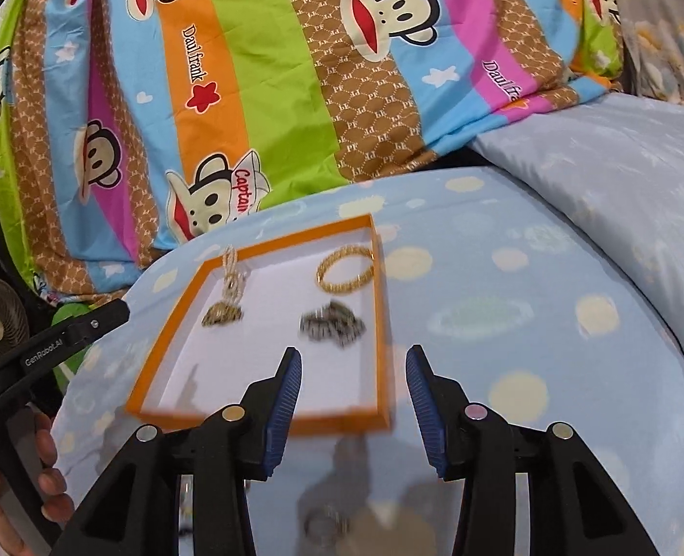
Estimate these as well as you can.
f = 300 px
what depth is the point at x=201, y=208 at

483 mm

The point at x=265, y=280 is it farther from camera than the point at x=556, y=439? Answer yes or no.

Yes

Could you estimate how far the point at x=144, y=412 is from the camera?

169 mm

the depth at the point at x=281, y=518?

122 mm

